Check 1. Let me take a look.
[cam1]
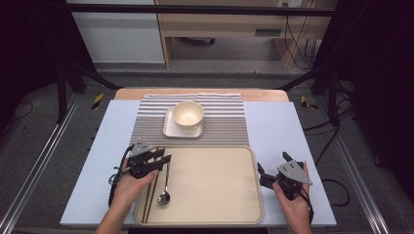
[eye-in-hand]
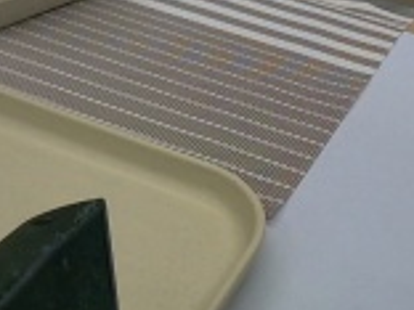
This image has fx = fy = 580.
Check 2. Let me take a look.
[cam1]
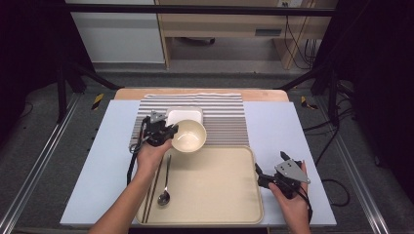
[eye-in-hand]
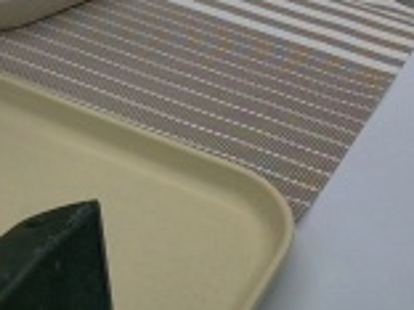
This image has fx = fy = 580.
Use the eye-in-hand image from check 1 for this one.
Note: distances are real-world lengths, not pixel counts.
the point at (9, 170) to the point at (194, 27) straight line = 0.169 m
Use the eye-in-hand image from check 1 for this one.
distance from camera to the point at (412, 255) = 0.201 m
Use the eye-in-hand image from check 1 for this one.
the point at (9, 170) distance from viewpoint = 0.223 m
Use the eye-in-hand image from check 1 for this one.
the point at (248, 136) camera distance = 0.260 m
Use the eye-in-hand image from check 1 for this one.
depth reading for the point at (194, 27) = 0.356 m
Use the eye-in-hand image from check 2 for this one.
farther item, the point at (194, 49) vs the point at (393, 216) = the point at (194, 49)
